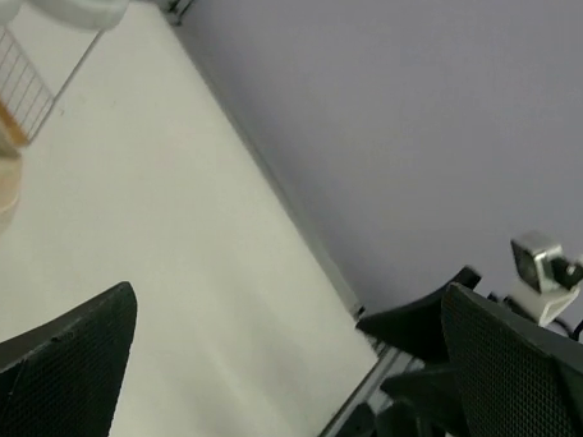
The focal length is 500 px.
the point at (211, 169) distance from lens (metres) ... 0.742
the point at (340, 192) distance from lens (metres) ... 0.887
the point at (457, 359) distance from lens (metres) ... 0.137
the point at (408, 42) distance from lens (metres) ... 0.765
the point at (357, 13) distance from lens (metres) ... 0.793
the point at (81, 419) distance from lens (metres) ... 0.110
